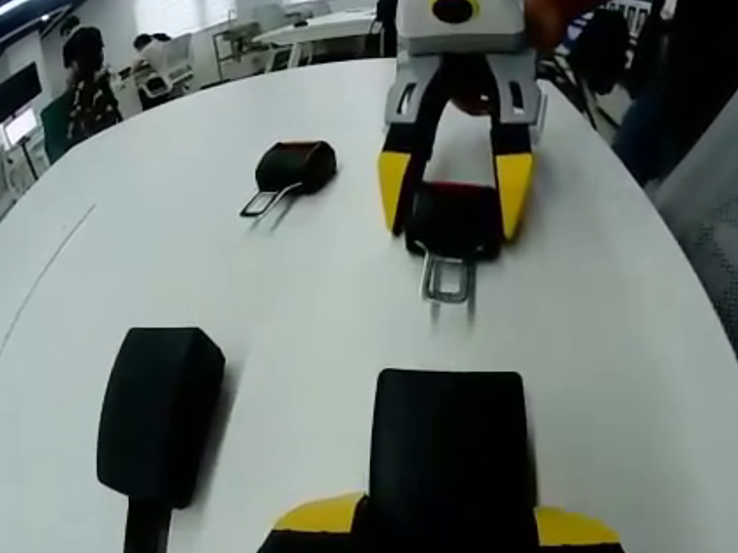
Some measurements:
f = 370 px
(1) i need the depth for point (238, 501)
Give it in mm. Tell me briefly.
Solution: Relative to the camera, point (238, 501) sits at a depth of 121 mm.
(2) nearer the camera? point (250, 374) or point (335, 435)
Tell me briefly.
Solution: Between point (250, 374) and point (335, 435), the lens is nearest to point (335, 435).
(3) From where the camera is, is point (730, 397) the more distant one compared to point (342, 219)?
Solution: Nope
(4) Q: distance between point (335, 435) and point (721, 300), in mm? Tell me briefly.
Solution: The Euclidean distance from point (335, 435) to point (721, 300) measures 269 mm.
(5) How long would a straight line from point (730, 397) to point (340, 446) be, in mm? Tell me briefly.
Solution: From point (730, 397) to point (340, 446) it is 188 mm.
